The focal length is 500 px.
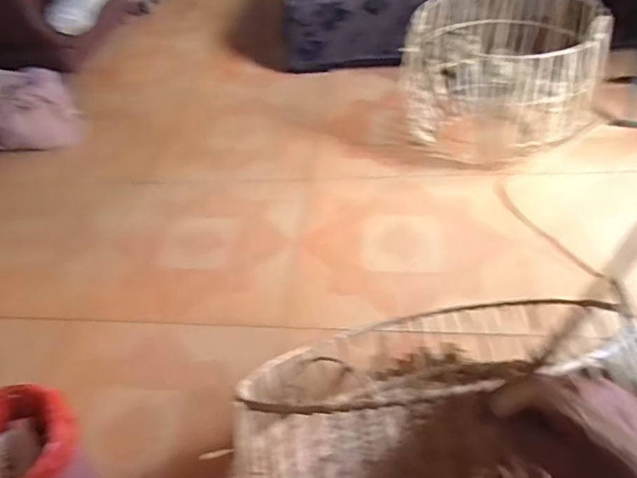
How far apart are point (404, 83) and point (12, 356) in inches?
53.05

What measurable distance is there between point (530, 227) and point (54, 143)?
5.379 feet

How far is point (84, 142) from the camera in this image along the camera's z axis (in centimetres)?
182.7

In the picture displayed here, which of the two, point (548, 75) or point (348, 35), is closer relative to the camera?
point (548, 75)

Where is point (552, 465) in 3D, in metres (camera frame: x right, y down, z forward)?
(0.163, 0.159, 0.358)

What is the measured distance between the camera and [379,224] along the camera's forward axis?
1449mm

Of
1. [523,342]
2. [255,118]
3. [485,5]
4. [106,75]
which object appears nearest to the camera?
[523,342]

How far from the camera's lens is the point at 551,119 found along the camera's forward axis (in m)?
1.393

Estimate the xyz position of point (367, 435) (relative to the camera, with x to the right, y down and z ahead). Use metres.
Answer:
(0.082, 0.333, 0.847)

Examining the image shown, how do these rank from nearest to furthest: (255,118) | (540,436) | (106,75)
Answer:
(540,436), (255,118), (106,75)

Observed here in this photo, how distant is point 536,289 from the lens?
1.358m

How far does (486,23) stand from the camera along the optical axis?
1734 millimetres

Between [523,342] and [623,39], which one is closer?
[523,342]

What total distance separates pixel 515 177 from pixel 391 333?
0.783m

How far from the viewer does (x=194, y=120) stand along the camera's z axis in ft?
6.019

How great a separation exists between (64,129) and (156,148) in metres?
0.365

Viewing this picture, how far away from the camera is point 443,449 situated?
91.6 cm

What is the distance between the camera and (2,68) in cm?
197.6

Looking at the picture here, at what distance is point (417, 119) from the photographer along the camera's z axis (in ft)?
5.376

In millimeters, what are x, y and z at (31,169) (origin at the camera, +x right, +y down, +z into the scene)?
(-1072, -259, 1826)

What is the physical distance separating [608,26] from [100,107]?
5.318ft

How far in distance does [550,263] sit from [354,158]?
2.332 feet

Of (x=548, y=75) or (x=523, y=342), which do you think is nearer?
(x=523, y=342)
